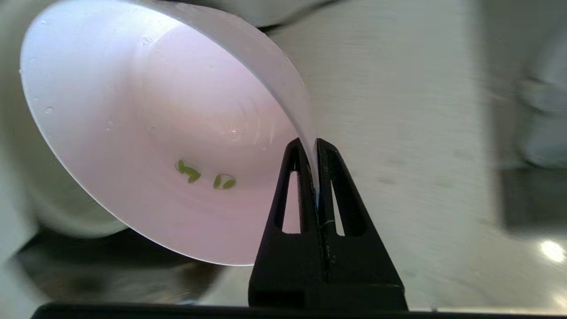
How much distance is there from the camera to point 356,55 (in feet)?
1.12

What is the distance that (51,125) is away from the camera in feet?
0.53

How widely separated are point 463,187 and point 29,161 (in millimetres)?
522

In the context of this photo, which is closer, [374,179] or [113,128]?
[113,128]

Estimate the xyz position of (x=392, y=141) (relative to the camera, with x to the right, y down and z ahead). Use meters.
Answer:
(0.133, -0.025, 0.352)

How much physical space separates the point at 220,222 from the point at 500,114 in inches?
12.85

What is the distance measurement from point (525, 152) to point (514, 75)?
8.7 centimetres

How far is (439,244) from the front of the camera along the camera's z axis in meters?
0.36

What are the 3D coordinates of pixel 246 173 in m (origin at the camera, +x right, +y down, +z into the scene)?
(-0.027, 0.008, 0.201)

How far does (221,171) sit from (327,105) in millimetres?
205

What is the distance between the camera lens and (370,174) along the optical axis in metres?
0.37

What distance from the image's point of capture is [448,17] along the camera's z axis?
305 mm

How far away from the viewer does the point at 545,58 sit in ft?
0.99

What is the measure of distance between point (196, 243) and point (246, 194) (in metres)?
0.05

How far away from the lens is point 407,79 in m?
0.33

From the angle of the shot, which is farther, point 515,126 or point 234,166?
point 515,126

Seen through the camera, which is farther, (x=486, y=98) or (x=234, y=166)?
(x=486, y=98)

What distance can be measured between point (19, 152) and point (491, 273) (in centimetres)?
58.9

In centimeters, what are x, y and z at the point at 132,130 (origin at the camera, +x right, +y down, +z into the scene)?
(-10.1, -2.0, 18.8)

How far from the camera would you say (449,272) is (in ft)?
1.19

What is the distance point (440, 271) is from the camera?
368 millimetres
